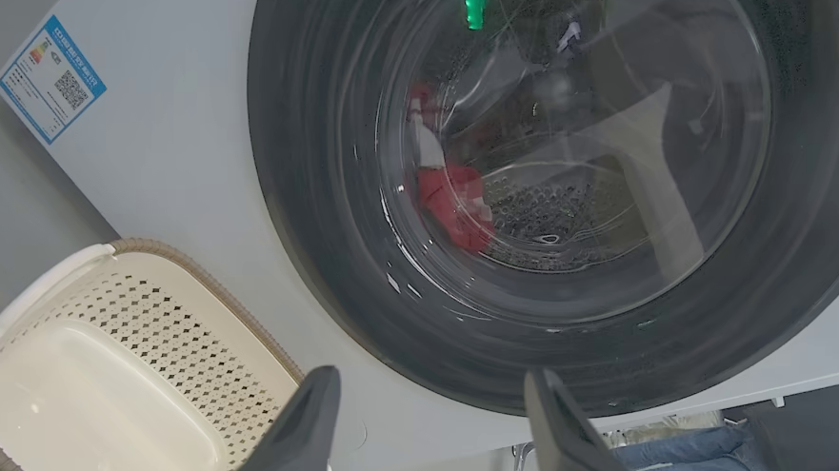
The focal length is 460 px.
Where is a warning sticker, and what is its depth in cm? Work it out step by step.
Position in the image: (49, 81)
Opposite edges: (25, 48), (79, 115)
Size in the image = sqrt((79 - 25)**2 + (115 - 48)**2) = 86 px
Actual size ~ 6.7 cm
Depth = focal length * actual size / size in the image = 460 * 6.7 / 86 = 35.8 cm
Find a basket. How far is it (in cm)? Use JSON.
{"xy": [109, 409], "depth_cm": 42.6}
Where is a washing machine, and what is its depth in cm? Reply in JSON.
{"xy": [608, 176], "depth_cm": 40.4}
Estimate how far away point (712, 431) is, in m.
1.970
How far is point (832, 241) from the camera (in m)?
0.311
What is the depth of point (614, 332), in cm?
39.7
